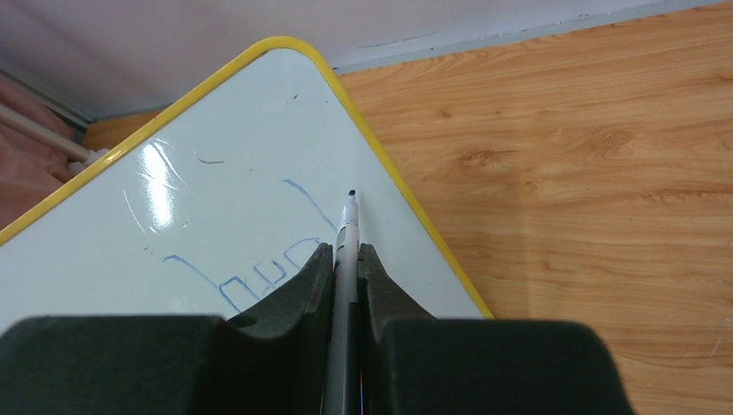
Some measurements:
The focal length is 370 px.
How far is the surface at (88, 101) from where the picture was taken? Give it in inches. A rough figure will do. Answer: Approx. 27 inches
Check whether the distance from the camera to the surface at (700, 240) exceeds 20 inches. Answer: No
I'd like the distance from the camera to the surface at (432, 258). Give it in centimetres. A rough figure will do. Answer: Approx. 22 centimetres
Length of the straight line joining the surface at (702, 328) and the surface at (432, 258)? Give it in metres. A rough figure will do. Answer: Approx. 0.21 metres
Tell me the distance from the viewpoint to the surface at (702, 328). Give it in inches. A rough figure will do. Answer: Approx. 10 inches
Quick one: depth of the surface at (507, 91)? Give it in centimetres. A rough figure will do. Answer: Approx. 40 centimetres
